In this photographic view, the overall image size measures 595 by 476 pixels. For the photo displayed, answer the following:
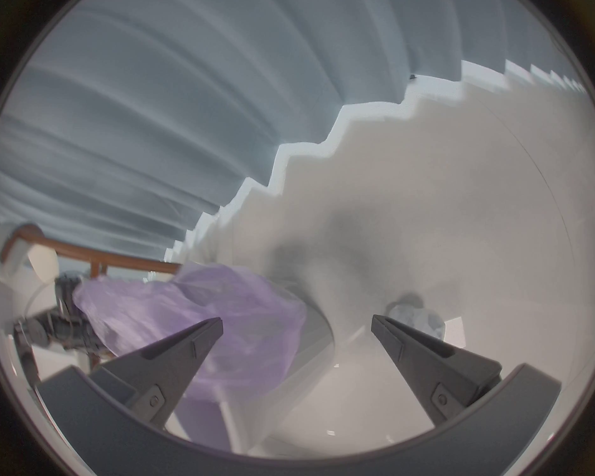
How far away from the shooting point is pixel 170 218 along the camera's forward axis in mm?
537

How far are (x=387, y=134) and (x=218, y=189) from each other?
18.70 inches

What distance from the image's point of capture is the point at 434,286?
191 mm

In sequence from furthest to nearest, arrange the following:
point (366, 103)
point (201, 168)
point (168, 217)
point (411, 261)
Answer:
1. point (168, 217)
2. point (201, 168)
3. point (366, 103)
4. point (411, 261)

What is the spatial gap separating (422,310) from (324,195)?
0.892 feet

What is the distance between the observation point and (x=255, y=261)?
42.0 cm

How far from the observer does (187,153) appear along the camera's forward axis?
1.117ft

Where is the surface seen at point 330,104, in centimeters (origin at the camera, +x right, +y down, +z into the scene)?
(7.3, -30.4, 30.5)

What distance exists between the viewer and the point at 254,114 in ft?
1.032

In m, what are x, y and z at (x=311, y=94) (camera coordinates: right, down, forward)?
(0.026, -0.275, 0.251)

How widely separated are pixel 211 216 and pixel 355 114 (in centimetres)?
60.8

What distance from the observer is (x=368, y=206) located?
28.0 centimetres

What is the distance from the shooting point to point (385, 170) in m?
0.270

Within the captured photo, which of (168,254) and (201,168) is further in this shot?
(168,254)

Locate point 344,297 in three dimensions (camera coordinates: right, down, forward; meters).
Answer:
(0.083, 0.105, 0.275)

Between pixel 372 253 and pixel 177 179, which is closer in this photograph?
pixel 372 253

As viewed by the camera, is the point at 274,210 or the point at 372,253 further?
the point at 274,210

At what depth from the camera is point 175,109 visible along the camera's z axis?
8.03 inches

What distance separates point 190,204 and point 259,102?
1.221ft

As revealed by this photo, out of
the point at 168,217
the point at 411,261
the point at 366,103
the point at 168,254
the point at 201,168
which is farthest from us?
the point at 168,254

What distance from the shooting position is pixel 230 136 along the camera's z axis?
11.90 inches

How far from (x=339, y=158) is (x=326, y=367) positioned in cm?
41.7

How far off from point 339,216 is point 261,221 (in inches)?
8.61
